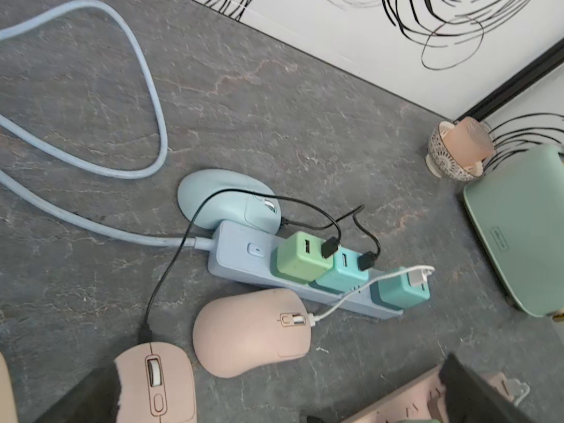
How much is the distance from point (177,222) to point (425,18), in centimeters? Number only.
58
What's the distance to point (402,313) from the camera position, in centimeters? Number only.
45
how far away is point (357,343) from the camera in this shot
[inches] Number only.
15
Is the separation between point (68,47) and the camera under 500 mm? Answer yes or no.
Yes
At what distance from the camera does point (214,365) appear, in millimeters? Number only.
284
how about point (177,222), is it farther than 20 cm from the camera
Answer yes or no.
Yes
